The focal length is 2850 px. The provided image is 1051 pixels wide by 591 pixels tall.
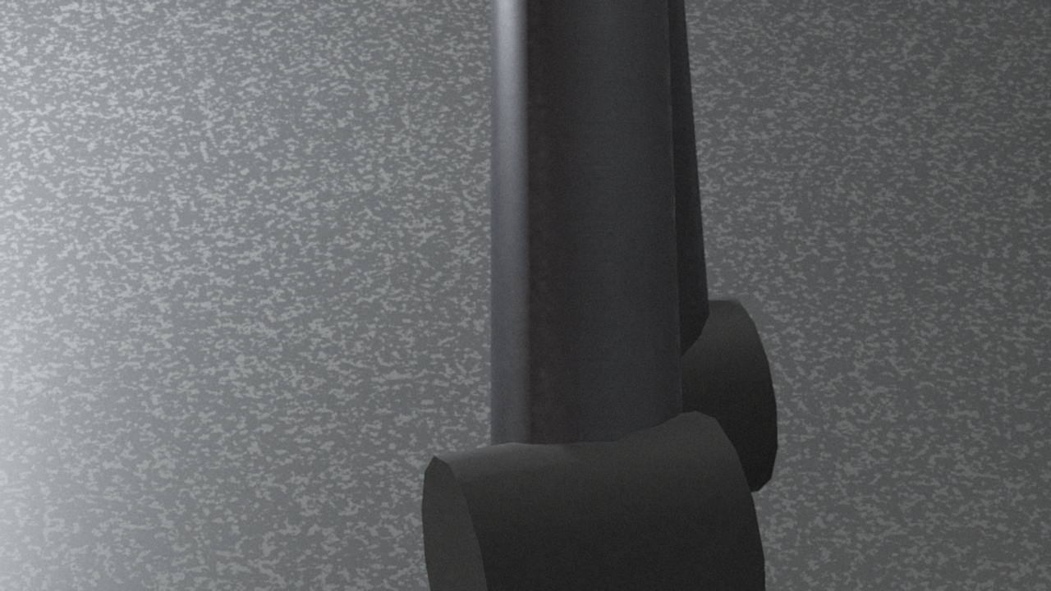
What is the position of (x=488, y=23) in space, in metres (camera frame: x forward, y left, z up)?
(1.630, 0.021, 0.156)

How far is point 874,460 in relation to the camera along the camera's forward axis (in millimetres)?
1277

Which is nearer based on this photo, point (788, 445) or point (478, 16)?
point (788, 445)

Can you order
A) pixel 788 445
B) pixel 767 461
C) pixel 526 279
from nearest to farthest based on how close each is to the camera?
pixel 526 279 → pixel 767 461 → pixel 788 445

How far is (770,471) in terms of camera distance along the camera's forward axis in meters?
1.04

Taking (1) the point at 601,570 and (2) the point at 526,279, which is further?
(2) the point at 526,279

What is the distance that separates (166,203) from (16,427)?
0.20 metres

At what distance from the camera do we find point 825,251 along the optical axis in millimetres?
1427

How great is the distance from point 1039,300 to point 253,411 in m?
0.39

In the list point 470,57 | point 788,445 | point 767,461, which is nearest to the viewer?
point 767,461

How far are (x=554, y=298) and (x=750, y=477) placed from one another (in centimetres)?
22.8

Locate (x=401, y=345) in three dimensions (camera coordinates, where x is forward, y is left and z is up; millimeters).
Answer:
(1350, 59, -24)

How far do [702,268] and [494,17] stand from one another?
16.7cm

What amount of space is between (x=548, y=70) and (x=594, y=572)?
0.559ft

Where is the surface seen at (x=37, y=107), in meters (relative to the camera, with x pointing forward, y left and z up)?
(1.538, 0.264, 0.102)

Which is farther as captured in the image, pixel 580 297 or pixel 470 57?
pixel 470 57

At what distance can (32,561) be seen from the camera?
3.956 ft

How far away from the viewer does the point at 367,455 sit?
4.180 ft

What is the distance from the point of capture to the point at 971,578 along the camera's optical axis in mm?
1207

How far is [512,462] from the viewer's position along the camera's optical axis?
0.80 meters

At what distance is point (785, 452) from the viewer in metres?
1.28

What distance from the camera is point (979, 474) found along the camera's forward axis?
127.0cm
